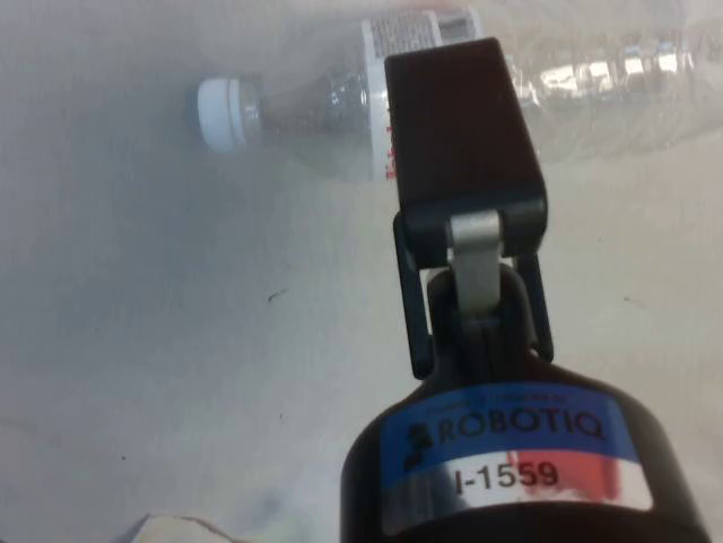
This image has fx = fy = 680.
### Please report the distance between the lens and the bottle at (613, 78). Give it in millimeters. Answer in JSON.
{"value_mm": 275}

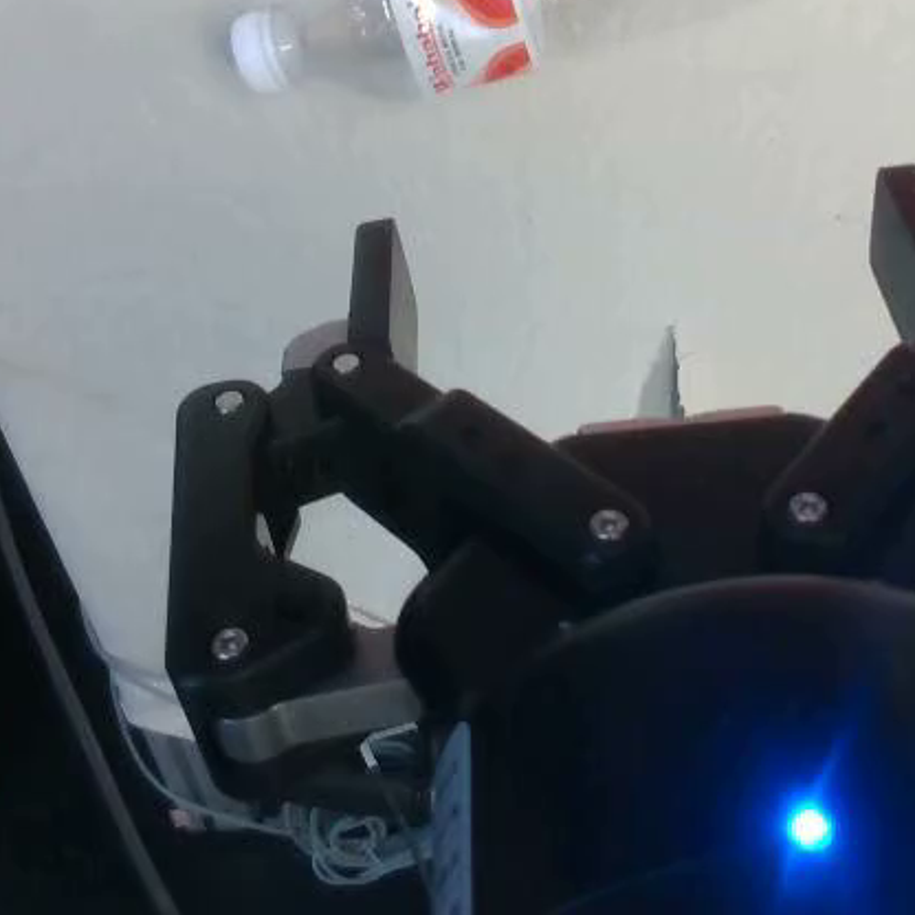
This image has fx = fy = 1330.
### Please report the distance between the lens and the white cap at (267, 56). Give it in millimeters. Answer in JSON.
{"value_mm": 542}

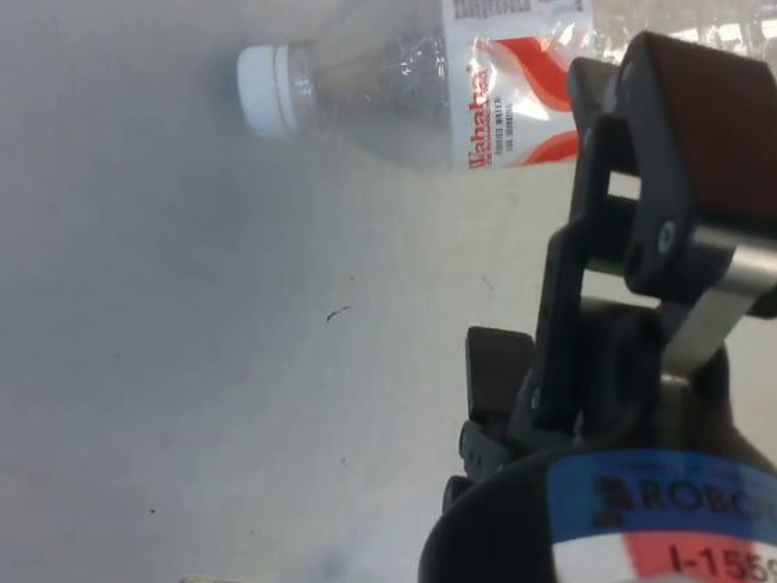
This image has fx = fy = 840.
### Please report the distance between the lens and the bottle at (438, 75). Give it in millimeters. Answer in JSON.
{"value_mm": 278}

